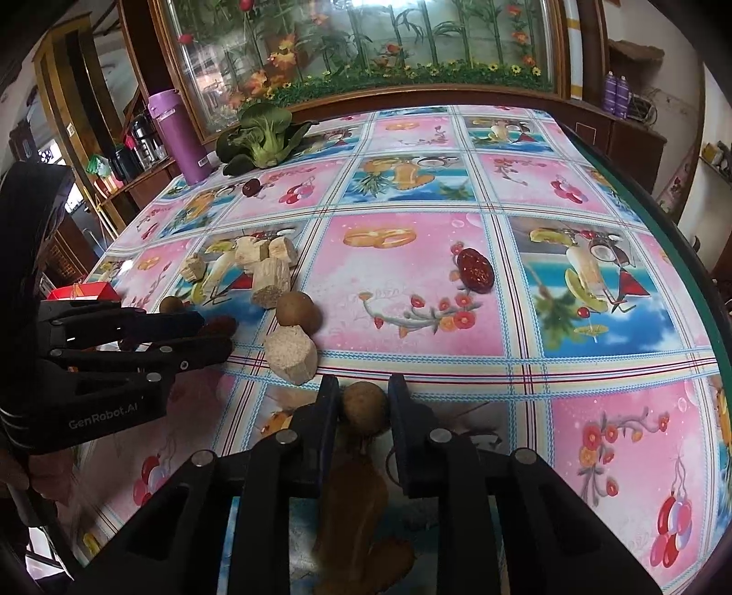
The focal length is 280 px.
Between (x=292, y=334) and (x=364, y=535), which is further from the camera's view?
(x=292, y=334)

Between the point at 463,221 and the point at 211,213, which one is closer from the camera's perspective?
the point at 463,221

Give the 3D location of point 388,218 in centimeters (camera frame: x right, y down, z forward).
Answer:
(2.1, -7.3, 21.8)

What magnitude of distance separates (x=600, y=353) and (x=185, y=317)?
10.02 inches

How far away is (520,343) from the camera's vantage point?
0.424 ft

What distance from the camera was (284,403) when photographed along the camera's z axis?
13.3 cm

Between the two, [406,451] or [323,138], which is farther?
[323,138]

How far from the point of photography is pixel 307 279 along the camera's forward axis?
190 mm

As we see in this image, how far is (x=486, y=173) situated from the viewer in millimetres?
248

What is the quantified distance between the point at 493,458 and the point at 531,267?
0.444 ft

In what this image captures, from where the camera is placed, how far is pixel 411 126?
370mm

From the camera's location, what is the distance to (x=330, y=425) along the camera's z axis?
0.088 metres

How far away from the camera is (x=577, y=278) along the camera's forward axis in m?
0.146

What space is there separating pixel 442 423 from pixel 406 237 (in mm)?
132

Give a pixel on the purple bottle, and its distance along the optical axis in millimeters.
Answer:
[176,135], 372 millimeters

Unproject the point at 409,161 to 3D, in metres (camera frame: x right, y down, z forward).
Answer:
(0.054, -0.171, 0.291)

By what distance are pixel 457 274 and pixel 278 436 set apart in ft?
0.451

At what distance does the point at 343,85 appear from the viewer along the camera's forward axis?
0.950 m
